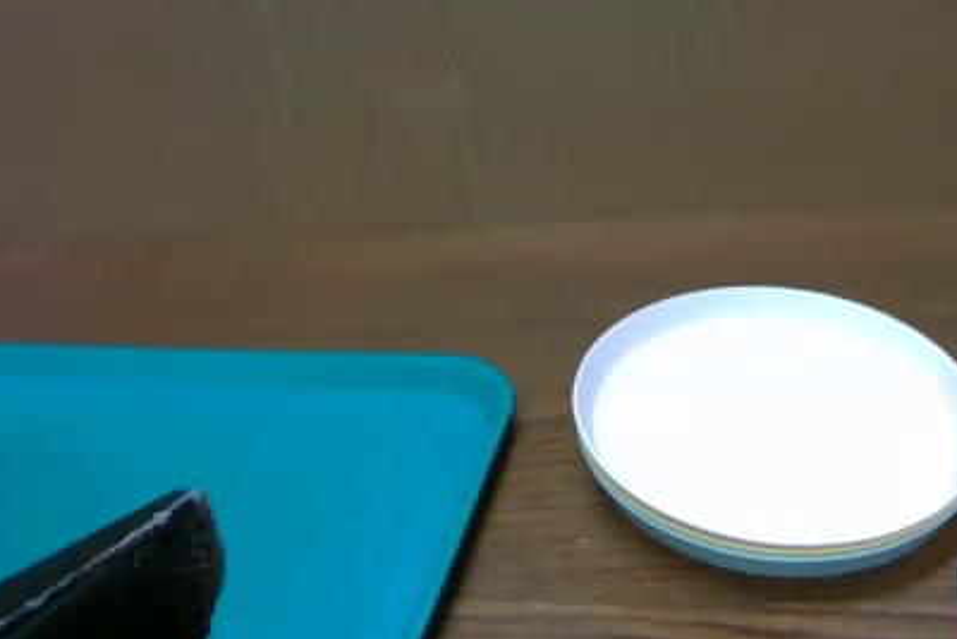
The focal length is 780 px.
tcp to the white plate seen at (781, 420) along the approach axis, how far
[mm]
240 mm
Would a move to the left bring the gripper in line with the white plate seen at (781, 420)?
no
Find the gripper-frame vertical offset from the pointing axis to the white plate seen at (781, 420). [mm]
down by 163 mm
